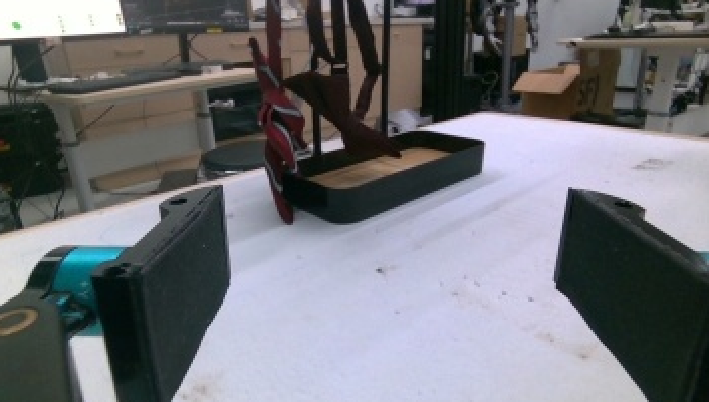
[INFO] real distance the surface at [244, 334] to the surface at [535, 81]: 2.36 m
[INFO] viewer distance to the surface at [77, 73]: 2.12 m
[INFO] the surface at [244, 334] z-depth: 0.22 m
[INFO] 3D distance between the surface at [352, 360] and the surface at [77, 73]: 2.46 m
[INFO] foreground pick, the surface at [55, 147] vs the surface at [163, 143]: the surface at [163, 143]
